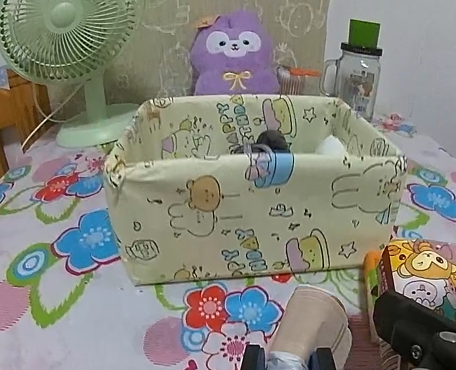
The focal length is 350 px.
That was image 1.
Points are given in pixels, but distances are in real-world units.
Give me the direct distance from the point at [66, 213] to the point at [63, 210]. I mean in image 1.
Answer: 0.011 metres.
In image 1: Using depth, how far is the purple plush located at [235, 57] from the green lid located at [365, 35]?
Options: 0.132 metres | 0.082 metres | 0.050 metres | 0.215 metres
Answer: 0.215 metres
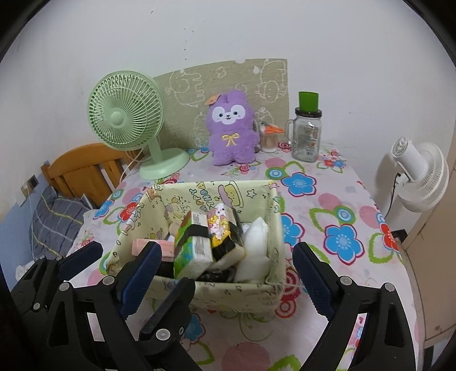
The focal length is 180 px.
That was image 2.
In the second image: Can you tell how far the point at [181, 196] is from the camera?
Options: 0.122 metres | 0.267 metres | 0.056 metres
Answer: 0.267 metres
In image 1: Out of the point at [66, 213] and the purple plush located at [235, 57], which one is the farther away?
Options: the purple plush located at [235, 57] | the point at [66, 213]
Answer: the purple plush located at [235, 57]
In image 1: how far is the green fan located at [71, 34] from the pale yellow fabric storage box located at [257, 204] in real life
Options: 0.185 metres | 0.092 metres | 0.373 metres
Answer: 0.373 metres
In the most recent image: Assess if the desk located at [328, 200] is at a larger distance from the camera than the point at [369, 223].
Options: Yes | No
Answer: Yes
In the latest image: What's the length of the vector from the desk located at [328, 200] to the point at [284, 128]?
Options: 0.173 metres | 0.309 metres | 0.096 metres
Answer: 0.309 metres
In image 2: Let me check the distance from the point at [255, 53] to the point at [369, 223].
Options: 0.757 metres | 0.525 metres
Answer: 0.525 metres
